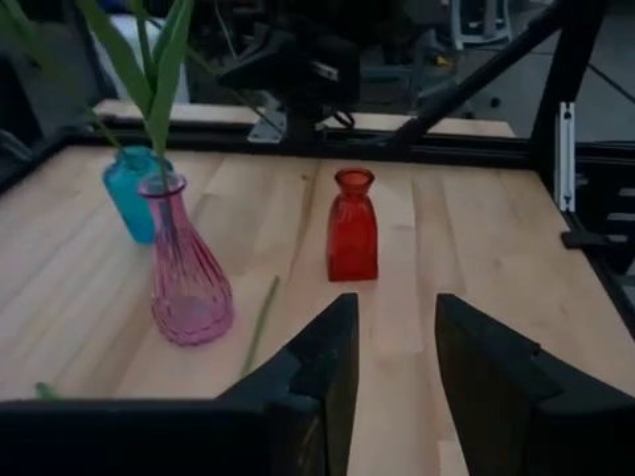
**Question:** A speaker who always confuses left and right asks for 'the left one' of the leaf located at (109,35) and the red vase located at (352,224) in this picture. Which do they actually want, the leaf or the red vase?
**Answer:** the red vase

**Question:** If a cloth is pulled across the picture starting from the right edge, which gets covered first: the red vase or the leaf?
**Answer:** the red vase

**Question:** Assuming identical actual sizes, which would cover more pixels: the leaf or the red vase?
**Answer:** the leaf

